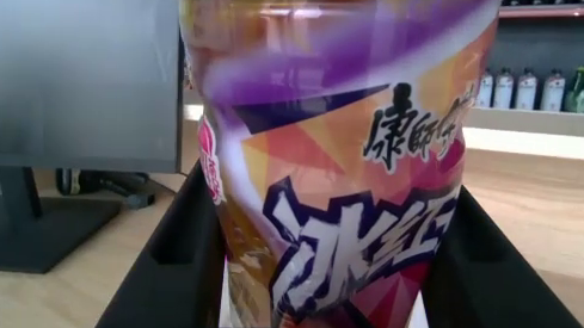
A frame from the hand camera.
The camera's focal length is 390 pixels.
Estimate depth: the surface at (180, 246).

0.086 m

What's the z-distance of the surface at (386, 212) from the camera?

0.070 m

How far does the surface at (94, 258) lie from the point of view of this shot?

0.451 m

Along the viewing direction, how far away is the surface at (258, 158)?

0.066 m

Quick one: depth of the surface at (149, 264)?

0.078 m

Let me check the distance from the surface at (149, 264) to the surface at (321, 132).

0.045 m

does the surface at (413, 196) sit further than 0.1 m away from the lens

Nope

